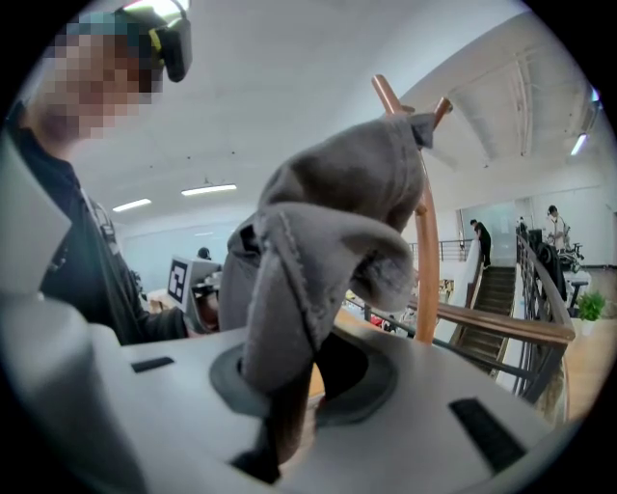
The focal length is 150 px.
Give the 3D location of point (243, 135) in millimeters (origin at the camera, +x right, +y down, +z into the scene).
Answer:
(-1308, -2227, 2346)

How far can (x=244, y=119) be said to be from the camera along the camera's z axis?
6.474 ft

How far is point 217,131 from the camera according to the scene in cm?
212.3

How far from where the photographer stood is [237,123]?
205.0 cm

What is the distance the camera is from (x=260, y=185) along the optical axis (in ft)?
12.40

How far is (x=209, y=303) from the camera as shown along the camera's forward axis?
17.9 centimetres

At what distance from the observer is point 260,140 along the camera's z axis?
2530mm

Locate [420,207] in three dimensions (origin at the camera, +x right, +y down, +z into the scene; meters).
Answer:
(0.156, -0.054, 0.170)

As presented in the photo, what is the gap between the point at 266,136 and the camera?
2447mm

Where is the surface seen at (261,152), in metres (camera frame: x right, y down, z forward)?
(-1.076, -2.146, 2.900)

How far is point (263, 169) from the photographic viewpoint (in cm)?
340.2

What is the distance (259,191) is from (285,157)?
1292mm

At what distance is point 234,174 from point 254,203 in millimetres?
1043

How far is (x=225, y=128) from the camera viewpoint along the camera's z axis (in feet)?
6.88
